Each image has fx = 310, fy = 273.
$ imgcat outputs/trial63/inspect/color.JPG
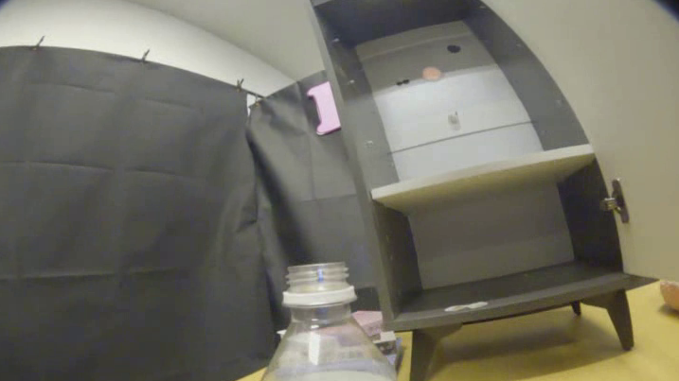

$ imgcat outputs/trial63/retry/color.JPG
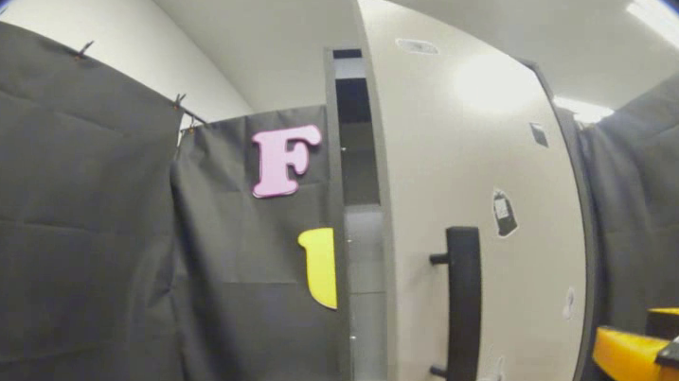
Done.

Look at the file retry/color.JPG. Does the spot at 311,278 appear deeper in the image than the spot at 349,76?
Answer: Yes.
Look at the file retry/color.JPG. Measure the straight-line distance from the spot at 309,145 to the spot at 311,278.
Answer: 22.1 inches.
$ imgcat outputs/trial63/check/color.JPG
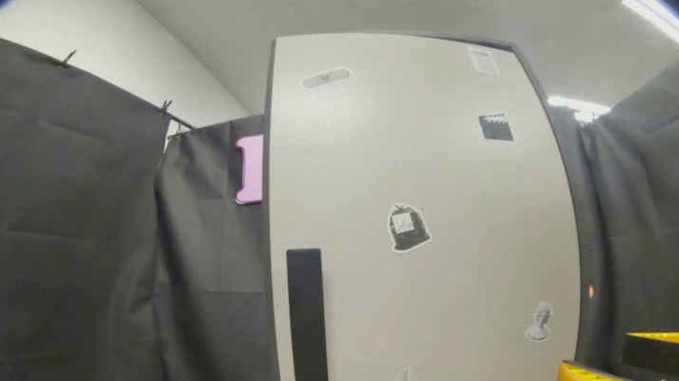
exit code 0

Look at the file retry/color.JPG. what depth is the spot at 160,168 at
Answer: 44.0 inches.
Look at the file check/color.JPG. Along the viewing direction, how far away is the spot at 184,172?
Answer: 44.4 inches.
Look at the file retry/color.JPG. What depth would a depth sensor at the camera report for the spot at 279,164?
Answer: 45.2 inches.
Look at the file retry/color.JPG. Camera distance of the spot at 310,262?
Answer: 38.4 inches.
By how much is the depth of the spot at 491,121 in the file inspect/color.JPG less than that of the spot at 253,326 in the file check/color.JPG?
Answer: 10.1 inches.
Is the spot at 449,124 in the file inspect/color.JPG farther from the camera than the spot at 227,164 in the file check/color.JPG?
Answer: No.
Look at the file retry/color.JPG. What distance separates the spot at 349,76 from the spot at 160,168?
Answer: 39.3 inches.
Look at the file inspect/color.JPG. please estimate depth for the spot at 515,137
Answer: 23.2 inches.
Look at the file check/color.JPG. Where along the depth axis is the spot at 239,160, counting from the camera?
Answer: 44.5 inches.
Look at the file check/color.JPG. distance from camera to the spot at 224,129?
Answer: 47.2 inches.
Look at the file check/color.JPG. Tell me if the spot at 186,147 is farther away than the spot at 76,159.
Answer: Yes.
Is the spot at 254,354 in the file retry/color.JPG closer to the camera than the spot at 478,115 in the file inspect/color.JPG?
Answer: No.
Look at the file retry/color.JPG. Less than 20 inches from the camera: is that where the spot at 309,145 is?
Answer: No.
